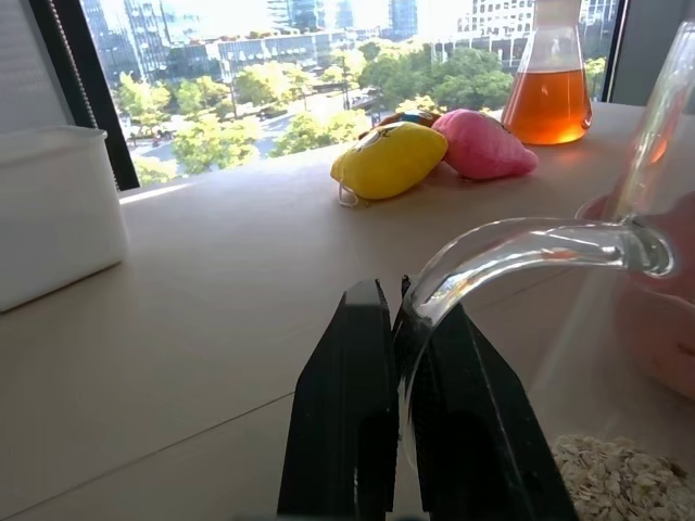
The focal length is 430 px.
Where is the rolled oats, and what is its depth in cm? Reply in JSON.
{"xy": [619, 478], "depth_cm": 15.1}
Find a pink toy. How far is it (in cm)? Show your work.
Location: (482, 143)
Edges: (442, 116), (511, 176)
Span in the image = √((511 − 442)² + (176 − 116)²) = 91 px
True span ≈ 9.1 cm
Depth = focal length × true span ÷ span in the image = 430 × 9.1 ÷ 91 = 43.0 cm
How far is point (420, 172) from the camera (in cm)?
40.6
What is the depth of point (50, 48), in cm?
63.7
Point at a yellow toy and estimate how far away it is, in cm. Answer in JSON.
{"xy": [390, 159], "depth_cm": 39.5}
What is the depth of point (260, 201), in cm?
46.3
